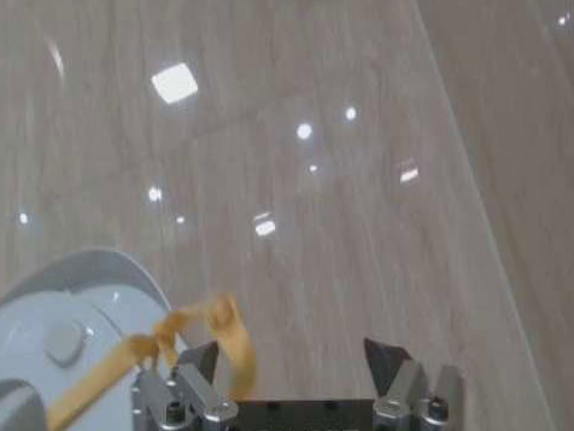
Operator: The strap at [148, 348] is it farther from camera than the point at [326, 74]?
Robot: No.
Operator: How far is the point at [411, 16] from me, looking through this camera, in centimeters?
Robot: 74.3cm.
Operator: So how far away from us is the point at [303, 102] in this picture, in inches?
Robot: 29.3in.
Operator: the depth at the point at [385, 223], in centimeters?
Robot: 65.8cm.
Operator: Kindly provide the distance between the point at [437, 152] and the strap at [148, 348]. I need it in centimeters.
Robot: 54.6cm.
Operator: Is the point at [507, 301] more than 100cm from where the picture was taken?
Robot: No.
